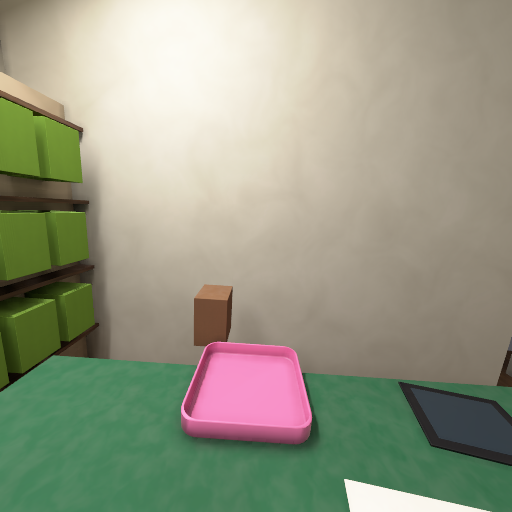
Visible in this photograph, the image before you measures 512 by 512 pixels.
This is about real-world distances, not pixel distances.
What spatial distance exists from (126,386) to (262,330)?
46.53 inches

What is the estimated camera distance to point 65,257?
1.333 m

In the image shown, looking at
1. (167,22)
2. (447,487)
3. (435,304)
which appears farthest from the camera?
(435,304)

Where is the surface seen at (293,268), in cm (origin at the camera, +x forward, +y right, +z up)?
(171.0, 28.2, -9.4)

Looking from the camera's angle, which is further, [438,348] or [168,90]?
[438,348]

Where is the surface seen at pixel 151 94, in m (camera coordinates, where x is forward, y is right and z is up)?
(1.500, -0.688, 1.064)

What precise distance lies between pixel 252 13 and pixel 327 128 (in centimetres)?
82.0

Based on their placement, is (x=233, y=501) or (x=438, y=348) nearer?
(x=233, y=501)

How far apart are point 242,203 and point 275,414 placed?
128.2cm

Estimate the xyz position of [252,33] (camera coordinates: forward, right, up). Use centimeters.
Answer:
(142.1, -2.2, 138.8)

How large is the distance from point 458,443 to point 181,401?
784 mm

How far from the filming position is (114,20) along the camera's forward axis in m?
1.423

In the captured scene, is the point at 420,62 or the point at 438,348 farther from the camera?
the point at 438,348

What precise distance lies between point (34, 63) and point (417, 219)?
2774 millimetres

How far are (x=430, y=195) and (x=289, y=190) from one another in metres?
0.980

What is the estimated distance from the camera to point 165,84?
1.487m

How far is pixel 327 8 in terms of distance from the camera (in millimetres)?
1386

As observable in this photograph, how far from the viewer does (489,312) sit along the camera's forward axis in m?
1.744

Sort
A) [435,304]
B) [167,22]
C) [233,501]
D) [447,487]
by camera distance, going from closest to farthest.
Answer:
[233,501] → [447,487] → [167,22] → [435,304]

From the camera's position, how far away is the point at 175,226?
1.668 meters

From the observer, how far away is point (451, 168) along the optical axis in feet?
5.081

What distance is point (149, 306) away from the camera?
1797mm

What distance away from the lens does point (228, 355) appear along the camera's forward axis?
36.37 inches
